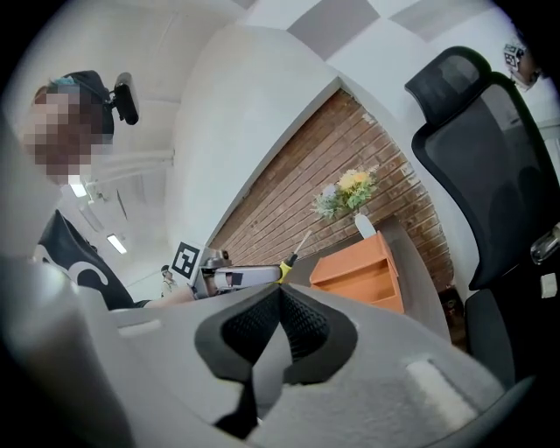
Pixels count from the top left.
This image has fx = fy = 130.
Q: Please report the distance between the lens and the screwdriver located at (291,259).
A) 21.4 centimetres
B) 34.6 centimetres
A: A) 21.4 centimetres
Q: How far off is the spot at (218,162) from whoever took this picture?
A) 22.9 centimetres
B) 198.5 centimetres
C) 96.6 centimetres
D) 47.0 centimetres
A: C) 96.6 centimetres
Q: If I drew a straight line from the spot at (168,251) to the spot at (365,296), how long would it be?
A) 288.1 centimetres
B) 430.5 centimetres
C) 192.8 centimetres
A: B) 430.5 centimetres
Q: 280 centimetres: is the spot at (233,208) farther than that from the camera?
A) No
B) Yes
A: A) No
